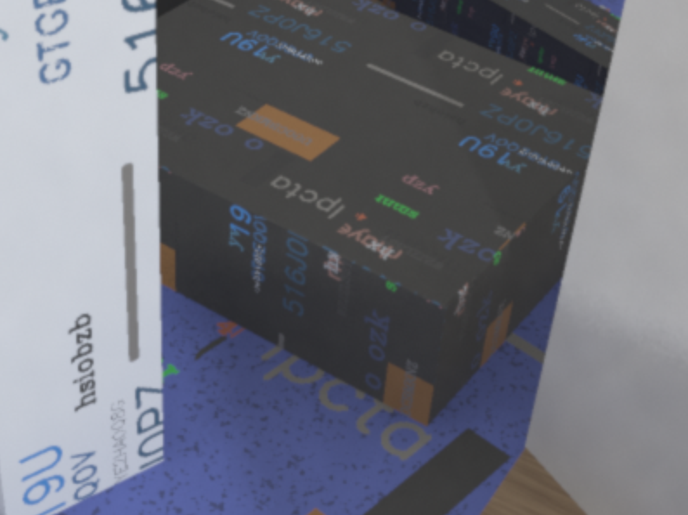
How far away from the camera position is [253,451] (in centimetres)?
49.8

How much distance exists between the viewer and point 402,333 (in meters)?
0.493

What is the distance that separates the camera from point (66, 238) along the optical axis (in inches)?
15.82

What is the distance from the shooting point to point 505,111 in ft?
1.872

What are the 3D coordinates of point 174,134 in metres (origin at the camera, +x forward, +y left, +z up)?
(0.541, 0.067, 0.048)

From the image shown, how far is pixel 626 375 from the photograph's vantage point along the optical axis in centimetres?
44.0

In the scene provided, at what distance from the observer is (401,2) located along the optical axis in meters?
0.744

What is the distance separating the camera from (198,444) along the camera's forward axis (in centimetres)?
49.9

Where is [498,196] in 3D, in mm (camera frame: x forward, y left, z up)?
(525, -60, 23)

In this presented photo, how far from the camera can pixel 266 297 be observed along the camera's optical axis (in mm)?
528

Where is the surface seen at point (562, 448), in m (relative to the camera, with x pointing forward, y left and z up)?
(0.486, -0.078, -0.068)

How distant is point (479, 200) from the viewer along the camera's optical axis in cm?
52.2
